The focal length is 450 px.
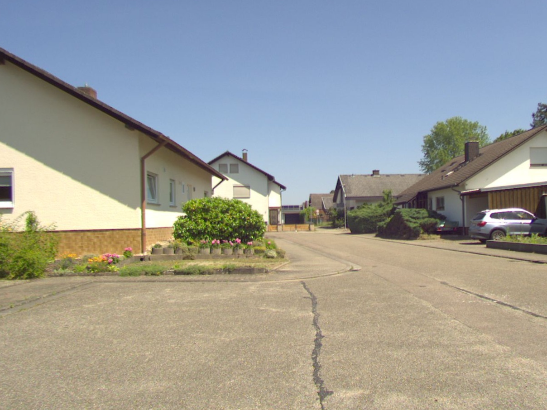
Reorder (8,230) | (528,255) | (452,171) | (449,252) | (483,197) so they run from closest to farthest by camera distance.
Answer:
(8,230) → (528,255) → (449,252) → (483,197) → (452,171)

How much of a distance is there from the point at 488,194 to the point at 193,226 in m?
17.1

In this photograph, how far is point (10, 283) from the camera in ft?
38.7

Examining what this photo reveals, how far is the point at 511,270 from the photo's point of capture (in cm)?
1138

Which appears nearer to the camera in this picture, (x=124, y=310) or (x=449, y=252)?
(x=124, y=310)

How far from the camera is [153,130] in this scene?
49.7 ft

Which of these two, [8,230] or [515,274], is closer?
[515,274]

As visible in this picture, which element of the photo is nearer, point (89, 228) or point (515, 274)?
point (515, 274)

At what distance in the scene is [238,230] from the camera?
1685 centimetres

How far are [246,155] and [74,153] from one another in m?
42.7

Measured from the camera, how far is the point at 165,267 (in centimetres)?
1300

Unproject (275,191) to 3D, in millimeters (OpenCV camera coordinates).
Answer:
(313, -1684, 60107)

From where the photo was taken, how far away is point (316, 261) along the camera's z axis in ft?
52.8

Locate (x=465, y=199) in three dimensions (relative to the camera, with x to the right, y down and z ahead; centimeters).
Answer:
(1222, -35, 2770)

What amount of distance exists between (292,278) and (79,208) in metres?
8.25

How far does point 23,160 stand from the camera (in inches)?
632

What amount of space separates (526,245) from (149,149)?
14.9m

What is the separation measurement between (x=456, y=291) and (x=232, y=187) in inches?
1857

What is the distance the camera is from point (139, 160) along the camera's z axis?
15962 millimetres

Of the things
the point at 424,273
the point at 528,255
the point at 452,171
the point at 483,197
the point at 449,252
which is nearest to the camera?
the point at 424,273

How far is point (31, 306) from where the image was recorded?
8.65m

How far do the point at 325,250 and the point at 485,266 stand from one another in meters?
10.6

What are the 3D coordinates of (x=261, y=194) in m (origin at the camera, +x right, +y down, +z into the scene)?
(-1.40, -1.23, 54.97)
